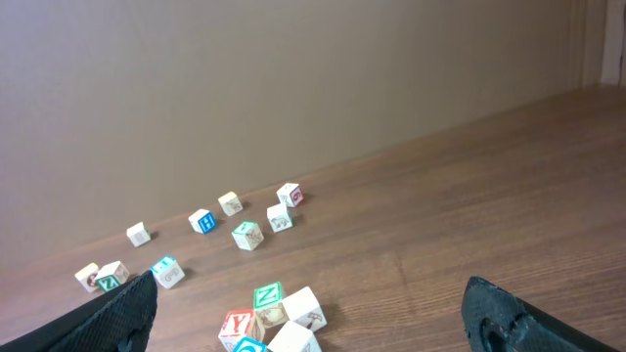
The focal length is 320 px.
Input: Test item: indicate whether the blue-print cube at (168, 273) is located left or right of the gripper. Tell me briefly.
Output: The blue-print cube at (168, 273)? left.
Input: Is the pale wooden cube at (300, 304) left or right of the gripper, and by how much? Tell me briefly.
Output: About 0.4 in left, I think.
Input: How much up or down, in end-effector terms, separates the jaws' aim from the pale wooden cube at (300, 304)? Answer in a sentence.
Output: It's 6.6 in down.
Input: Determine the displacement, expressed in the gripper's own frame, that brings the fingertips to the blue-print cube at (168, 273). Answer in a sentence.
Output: You'd move 7.8 in left, 9.2 in down and 10.6 in forward.
